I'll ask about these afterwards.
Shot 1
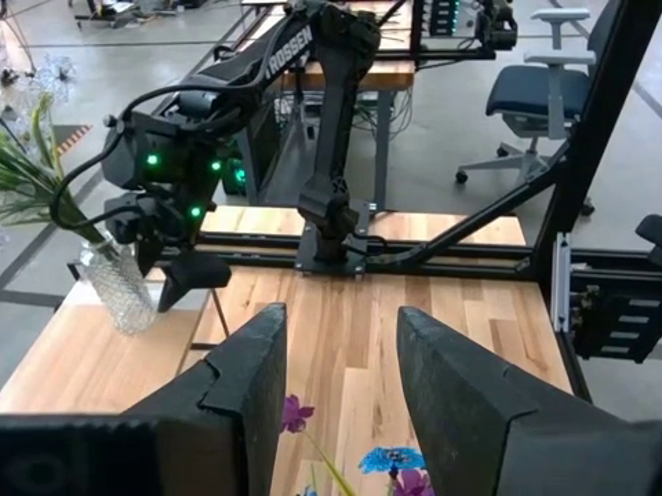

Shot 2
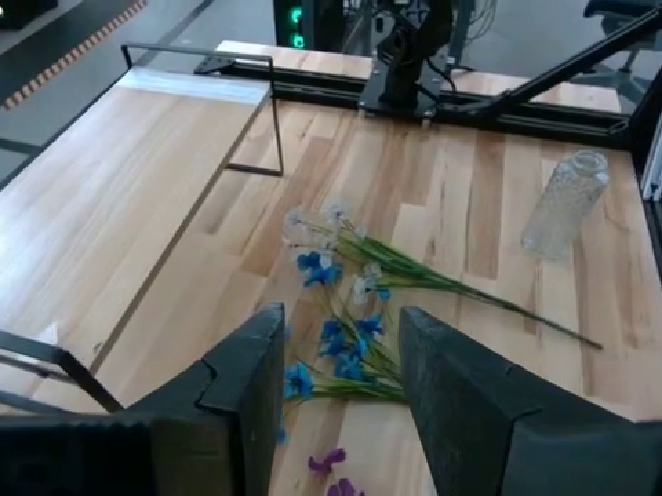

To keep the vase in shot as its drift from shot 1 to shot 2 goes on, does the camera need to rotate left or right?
Right
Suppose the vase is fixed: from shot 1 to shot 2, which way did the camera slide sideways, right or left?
Left
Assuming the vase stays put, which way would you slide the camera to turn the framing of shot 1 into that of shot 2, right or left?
Left
